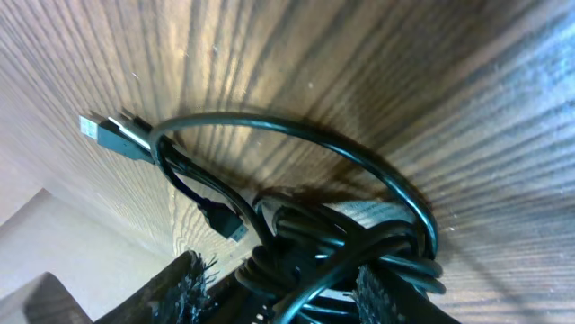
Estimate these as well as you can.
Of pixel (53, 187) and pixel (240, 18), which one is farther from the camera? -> Pixel (53, 187).
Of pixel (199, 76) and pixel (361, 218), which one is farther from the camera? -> Pixel (361, 218).
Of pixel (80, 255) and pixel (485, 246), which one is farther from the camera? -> Pixel (80, 255).
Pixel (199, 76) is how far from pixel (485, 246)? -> 11.5 centimeters.
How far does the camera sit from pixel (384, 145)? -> 8.5 centimeters.
